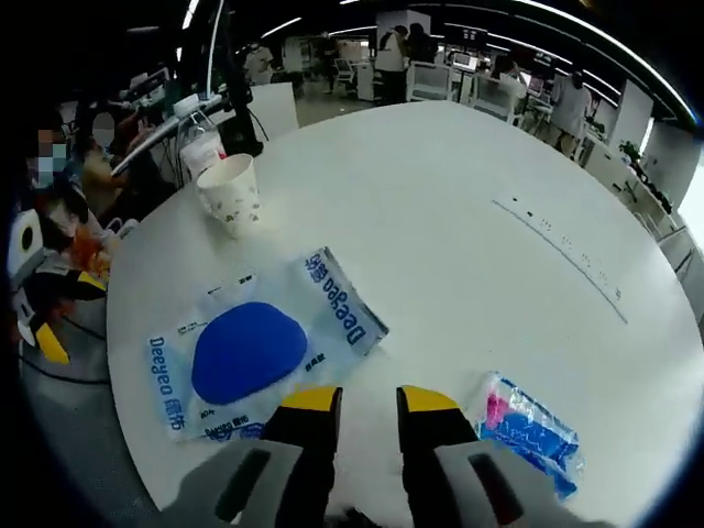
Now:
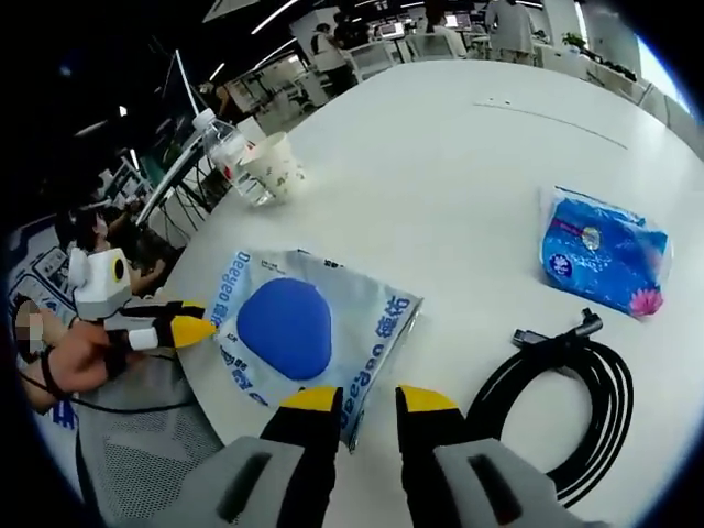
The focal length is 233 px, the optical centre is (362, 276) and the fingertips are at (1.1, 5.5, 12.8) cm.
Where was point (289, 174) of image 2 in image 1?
[240, 214]
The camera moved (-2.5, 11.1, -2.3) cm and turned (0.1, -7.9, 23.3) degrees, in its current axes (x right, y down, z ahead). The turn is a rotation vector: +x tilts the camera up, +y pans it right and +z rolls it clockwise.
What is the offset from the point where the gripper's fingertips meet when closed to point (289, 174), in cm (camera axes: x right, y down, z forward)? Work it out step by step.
Same point in image 1: (240, 214)
Lens distortion: too large to triangulate
Estimated depth ≈ 25.9 cm
Right of the camera ≈ -9.1 cm
Down from the camera ≈ -12.7 cm
From the fingertips = (right, down, depth) - fingertips = (-9.1, -12.7, 25.9) - (1.1, 5.5, 12.8) = (-10.2, -18.2, 13.1) cm
Is that point where the fingertips would close? no
